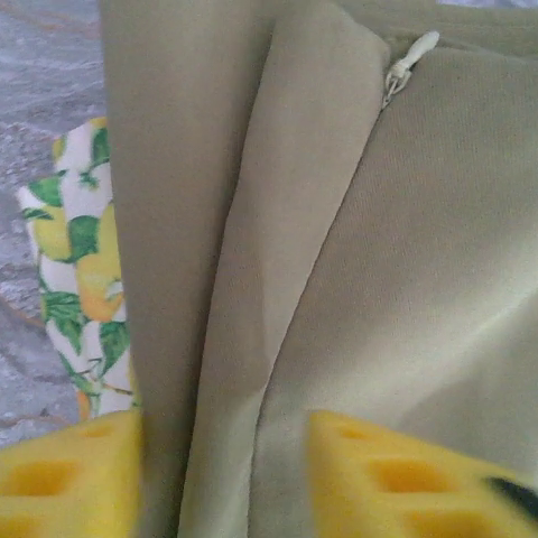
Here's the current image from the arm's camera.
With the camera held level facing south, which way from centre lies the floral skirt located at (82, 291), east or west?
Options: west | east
east
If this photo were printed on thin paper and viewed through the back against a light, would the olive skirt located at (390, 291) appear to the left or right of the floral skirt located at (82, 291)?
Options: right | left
left
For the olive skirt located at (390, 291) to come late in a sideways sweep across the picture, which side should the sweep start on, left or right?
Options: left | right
left
